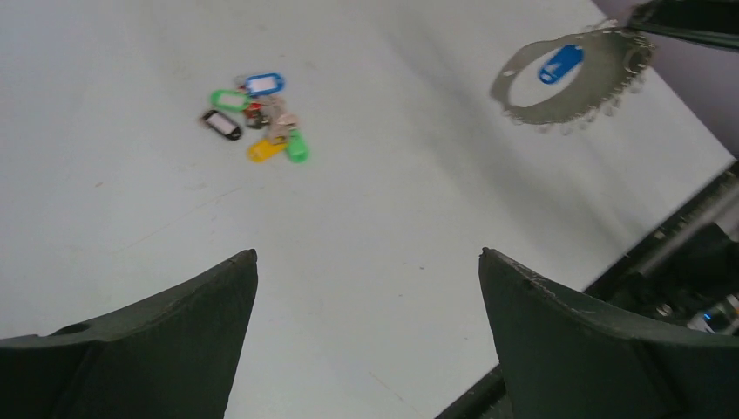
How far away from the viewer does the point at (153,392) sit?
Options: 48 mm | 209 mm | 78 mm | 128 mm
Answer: 78 mm
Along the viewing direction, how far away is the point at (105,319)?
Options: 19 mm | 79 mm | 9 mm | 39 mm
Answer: 79 mm
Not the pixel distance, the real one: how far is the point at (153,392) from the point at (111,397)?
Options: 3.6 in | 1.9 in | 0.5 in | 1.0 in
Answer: 0.5 in
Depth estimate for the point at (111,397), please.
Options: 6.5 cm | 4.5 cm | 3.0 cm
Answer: 6.5 cm
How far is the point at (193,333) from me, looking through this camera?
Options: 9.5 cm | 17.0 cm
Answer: 9.5 cm
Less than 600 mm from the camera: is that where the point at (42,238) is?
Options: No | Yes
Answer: Yes
